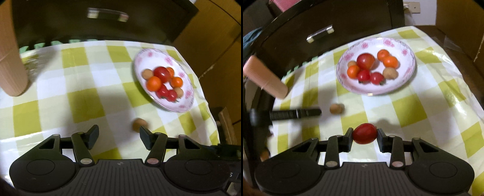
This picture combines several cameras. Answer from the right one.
Q1. Could you tell me how long the loose tan fruit @ (336, 108) is in the real world? Use a full sentence.
A1. Measured along its longest side, the loose tan fruit @ (336, 108) is about 1.3in.

Q2. Which of the red tomato @ (364, 133) and the loose tan fruit @ (336, 108) is at the front, depth-wise? Use a full sentence.
A2. In the comparison between the red tomato @ (364, 133) and the loose tan fruit @ (336, 108), the closer to the camera is the red tomato.

Q3. How wide should I open the fingers to get around the loose tan fruit @ (336, 108)? Use a full sentence.
A3. The loose tan fruit @ (336, 108) is roughly 1.0in across.

Q4. How far away from the viewer does the metal handle @ (320, 34) sit? Use a full sentence.
A4. The metal handle @ (320, 34) sits 10.9in from the camera.

